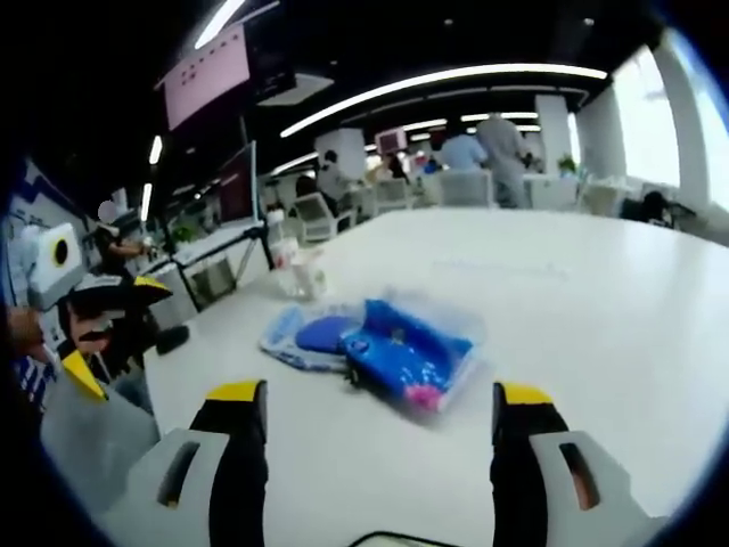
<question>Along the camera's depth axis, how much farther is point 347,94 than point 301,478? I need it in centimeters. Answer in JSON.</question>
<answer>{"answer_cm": 324}</answer>
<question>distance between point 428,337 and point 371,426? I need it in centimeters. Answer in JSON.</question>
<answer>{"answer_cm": 10}</answer>
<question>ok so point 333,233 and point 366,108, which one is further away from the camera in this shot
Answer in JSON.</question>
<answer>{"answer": "point 366,108"}</answer>
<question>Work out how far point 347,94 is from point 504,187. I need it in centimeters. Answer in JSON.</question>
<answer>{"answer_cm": 324}</answer>
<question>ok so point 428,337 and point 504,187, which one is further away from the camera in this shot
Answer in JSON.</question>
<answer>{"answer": "point 504,187"}</answer>
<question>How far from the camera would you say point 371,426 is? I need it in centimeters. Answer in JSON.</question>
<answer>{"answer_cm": 20}</answer>
